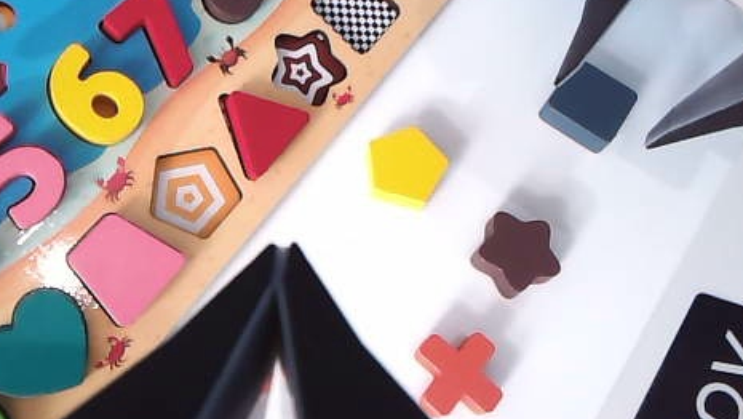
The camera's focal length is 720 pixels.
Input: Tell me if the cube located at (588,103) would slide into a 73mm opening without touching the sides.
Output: Yes
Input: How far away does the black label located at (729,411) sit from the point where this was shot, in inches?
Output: 11.5in
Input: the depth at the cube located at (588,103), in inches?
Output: 13.2in
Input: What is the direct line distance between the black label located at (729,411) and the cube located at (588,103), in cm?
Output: 14.0cm
